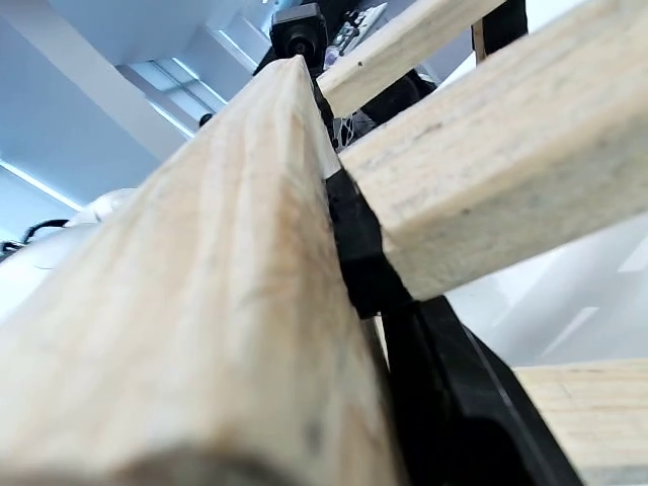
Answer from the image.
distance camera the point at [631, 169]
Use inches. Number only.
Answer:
2
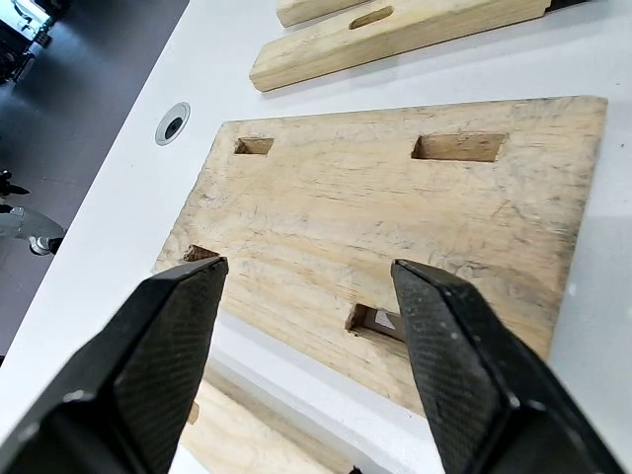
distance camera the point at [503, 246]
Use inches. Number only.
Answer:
4
